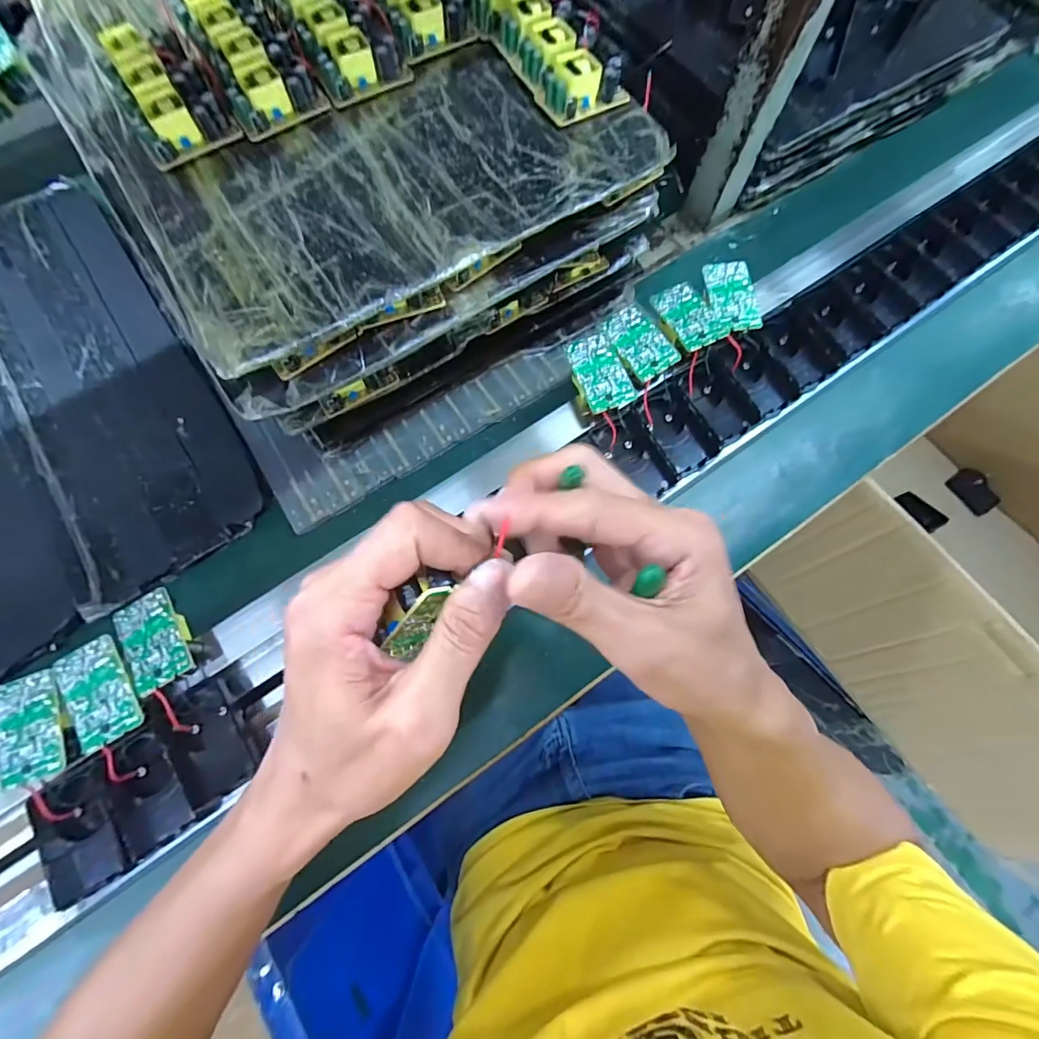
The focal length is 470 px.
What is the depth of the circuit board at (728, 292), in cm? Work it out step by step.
Edges: (722, 262), (740, 331)
True span ≈ 5.9 cm
Span in pixels = √((740 − 722)² + (331 − 262)²) = 71 px
Depth = focal length × true span ÷ span in pixels = 470 × 5.9 ÷ 71 = 39.1 cm
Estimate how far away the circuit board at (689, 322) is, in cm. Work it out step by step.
Edges: (667, 288), (709, 345)
True span ≈ 5.7 cm
Span in pixels = √((709 − 667)² + (345 − 288)²) = 71 px
Depth = focal length × true span ÷ span in pixels = 470 × 5.7 ÷ 71 = 37.7 cm
